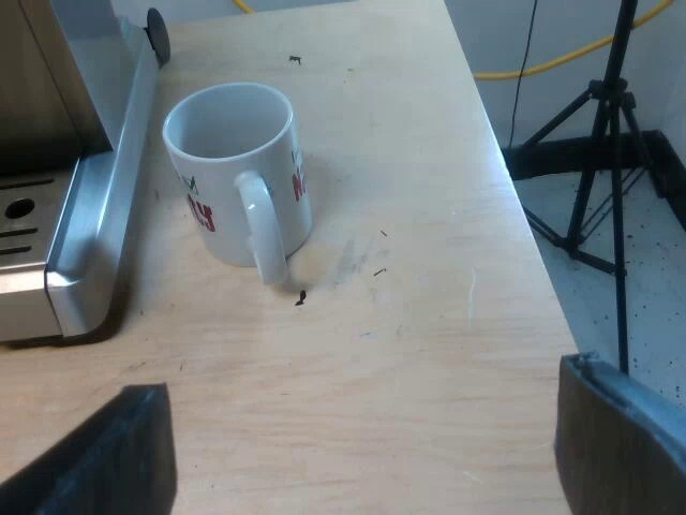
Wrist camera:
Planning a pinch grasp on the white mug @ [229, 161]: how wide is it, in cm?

7.8 cm

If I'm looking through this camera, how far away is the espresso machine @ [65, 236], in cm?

Roughly 40.4 cm.

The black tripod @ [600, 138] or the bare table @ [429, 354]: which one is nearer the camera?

Pretty sure it's the bare table.

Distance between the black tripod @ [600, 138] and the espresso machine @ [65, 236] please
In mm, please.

Somewhere around 1054 mm.

